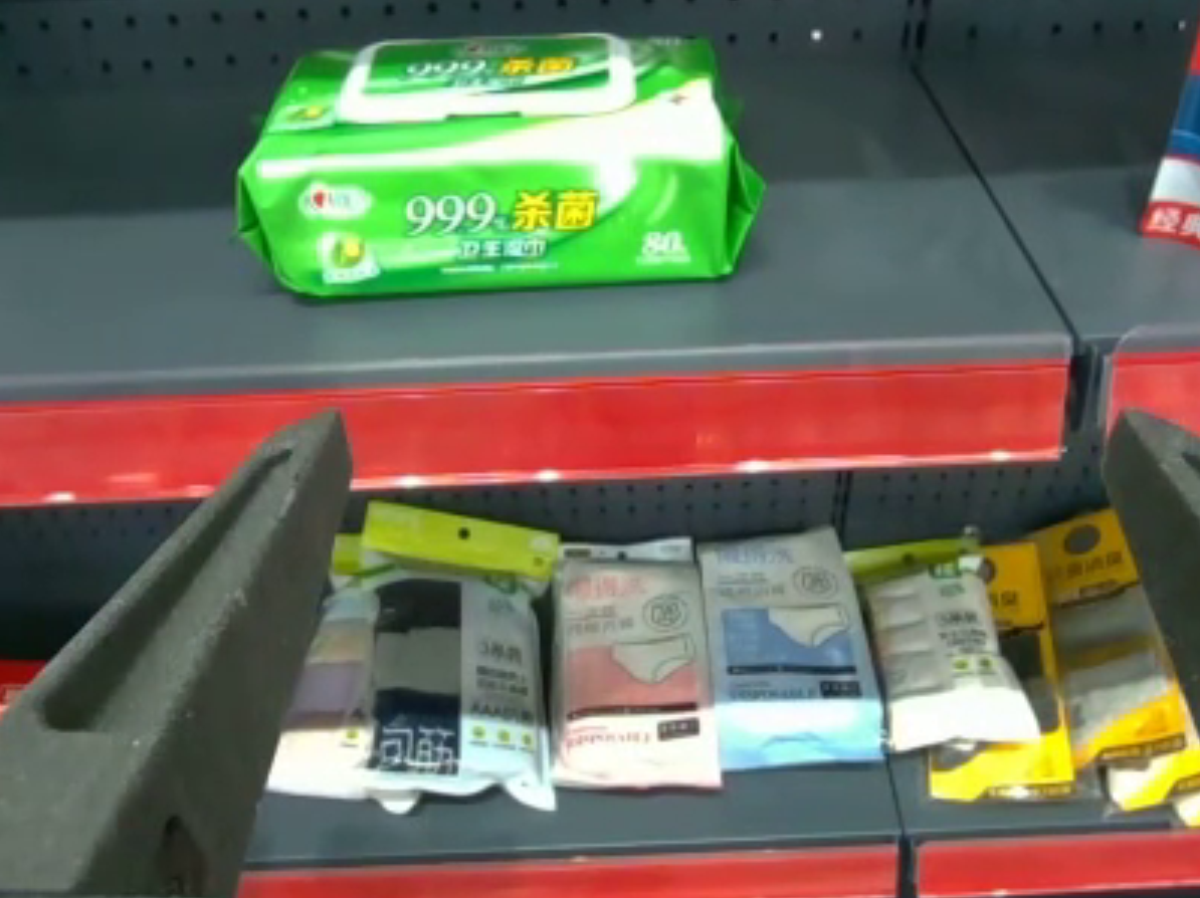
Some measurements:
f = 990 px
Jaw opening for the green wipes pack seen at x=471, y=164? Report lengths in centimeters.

10.5 centimeters

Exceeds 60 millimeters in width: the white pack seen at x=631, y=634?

Yes

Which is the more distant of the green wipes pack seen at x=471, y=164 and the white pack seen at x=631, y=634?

The white pack

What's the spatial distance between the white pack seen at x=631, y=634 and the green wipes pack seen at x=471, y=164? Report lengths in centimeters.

44.6 centimeters

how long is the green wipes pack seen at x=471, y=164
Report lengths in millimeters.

186 millimeters

